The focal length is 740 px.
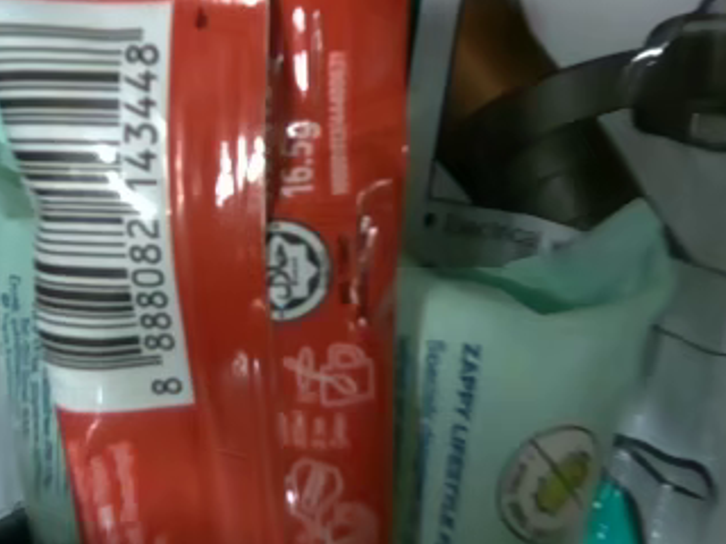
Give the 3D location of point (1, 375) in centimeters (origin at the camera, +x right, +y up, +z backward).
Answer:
(-4.7, -1.4, -10.5)

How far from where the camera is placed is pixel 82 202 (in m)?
0.064

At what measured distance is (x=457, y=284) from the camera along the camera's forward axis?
73 mm

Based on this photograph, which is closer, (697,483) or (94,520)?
(94,520)

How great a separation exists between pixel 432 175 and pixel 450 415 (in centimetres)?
3.3

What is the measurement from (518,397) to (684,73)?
1.67 inches

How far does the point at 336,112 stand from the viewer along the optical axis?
2.43 inches

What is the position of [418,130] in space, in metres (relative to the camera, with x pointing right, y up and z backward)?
(0.007, 0.018, -0.091)

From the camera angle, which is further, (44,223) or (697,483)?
(697,483)

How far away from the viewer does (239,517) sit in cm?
6.8

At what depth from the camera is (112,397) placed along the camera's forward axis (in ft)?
0.217

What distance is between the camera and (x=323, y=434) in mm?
67

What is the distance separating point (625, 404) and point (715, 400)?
0.064 feet

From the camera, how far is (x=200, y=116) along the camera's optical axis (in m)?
0.061

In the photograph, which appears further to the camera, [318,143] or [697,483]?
[697,483]

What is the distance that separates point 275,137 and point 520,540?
0.048 meters

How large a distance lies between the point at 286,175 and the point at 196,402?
2.1cm

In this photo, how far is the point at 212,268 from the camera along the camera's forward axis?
0.063 metres

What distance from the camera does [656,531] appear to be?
9.2 cm

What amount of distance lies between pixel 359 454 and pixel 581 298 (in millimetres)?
27

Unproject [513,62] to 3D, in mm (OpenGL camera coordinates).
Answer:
(18, 25, -86)
